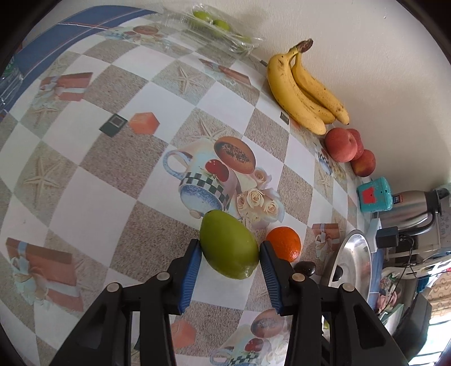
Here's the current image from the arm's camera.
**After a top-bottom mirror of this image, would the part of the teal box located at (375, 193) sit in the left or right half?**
right

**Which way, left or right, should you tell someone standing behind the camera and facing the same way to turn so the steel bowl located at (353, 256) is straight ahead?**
right

